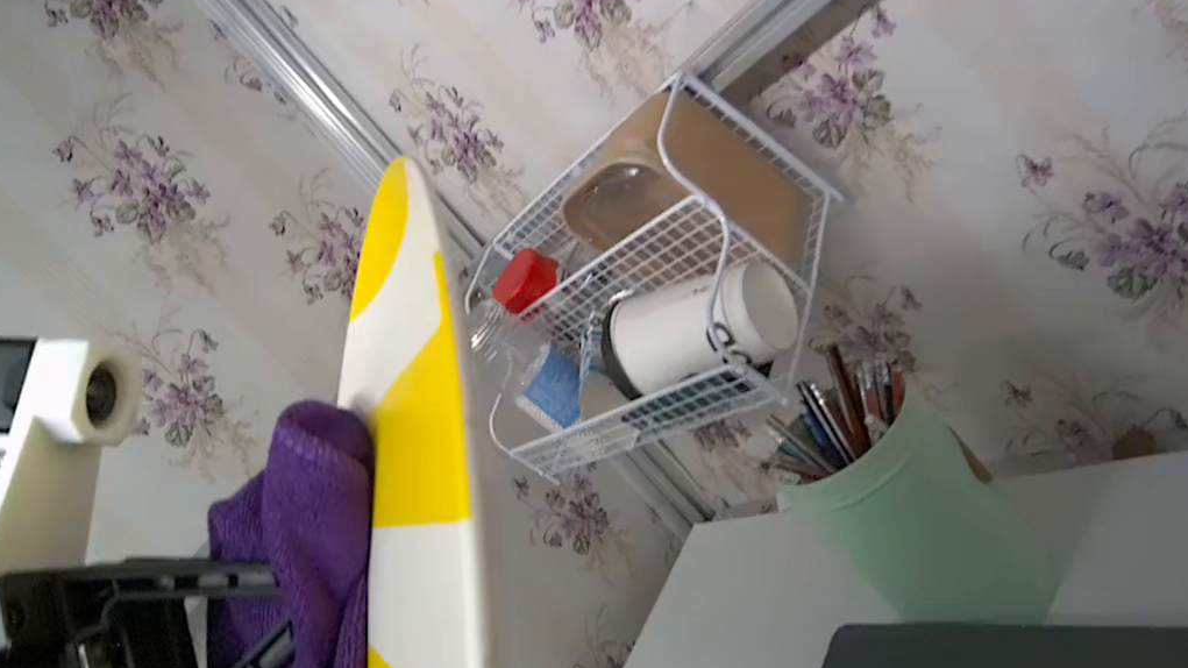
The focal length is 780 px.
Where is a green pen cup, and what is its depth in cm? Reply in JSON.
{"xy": [946, 552], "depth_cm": 50.6}
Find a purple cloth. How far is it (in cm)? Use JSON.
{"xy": [294, 523], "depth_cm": 23.0}
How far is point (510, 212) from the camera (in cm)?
86.1
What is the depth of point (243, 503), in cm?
24.9
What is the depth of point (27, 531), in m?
0.25
